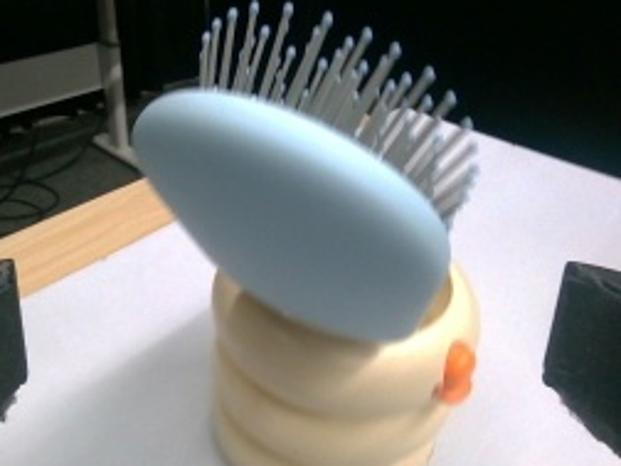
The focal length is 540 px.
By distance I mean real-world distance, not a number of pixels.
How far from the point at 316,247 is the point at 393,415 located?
0.103 metres

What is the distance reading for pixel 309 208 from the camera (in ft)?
0.318

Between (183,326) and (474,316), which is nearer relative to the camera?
(474,316)

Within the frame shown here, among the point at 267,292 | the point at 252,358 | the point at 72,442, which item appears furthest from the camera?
the point at 72,442

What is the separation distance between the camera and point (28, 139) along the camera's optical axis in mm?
1863

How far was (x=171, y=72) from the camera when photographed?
225.2 cm

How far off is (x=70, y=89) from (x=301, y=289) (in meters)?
1.727

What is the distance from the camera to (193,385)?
27.2cm

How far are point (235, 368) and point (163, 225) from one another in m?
0.242

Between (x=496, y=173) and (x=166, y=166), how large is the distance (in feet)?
1.471

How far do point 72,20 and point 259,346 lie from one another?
1.728 metres

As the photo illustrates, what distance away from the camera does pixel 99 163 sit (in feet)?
5.806

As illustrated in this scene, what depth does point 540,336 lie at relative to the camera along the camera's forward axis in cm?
33.8

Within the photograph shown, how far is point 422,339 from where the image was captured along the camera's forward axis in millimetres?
183

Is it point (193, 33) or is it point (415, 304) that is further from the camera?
point (193, 33)

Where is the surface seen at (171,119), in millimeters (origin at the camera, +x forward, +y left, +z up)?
(93, 25, 20)

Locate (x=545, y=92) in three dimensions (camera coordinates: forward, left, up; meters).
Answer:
(0.776, -0.314, 0.190)

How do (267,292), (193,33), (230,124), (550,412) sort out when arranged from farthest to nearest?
(193,33), (550,412), (267,292), (230,124)

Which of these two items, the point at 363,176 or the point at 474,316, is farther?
the point at 474,316

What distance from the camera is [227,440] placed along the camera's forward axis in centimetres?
22.5

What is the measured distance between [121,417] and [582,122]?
27.49 inches

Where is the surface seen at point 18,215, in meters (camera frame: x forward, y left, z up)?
(1.481, 0.864, 0.052)

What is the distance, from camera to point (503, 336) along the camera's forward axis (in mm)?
334
